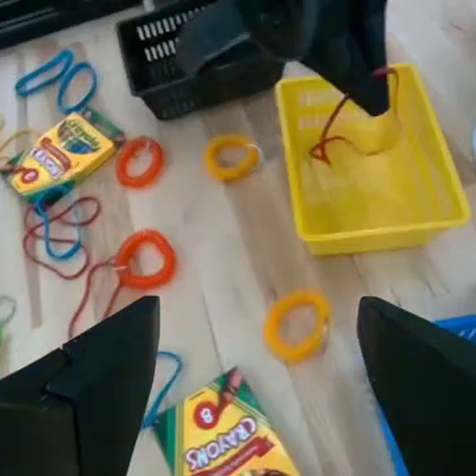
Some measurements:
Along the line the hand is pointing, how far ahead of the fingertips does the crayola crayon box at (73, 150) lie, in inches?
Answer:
13.0in
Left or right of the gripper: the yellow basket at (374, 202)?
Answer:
right
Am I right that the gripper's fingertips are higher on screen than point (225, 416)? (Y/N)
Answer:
Y
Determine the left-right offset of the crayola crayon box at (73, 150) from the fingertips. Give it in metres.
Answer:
0.154m left
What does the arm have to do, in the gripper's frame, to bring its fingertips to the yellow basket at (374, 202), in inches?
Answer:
4.7in right, 1.6in down and 9.8in forward
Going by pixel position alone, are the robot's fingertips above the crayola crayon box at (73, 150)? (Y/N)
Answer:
N
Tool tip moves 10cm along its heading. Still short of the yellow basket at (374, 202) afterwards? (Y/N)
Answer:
Y
